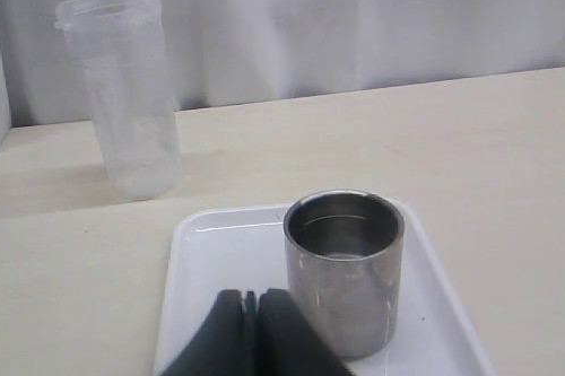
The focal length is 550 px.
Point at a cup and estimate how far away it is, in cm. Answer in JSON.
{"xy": [345, 235], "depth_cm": 36.5}
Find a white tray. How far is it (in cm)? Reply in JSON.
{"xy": [433, 373], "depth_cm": 32.3}
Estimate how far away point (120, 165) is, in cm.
49.5
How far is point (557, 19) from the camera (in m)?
0.668
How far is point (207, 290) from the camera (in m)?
0.397
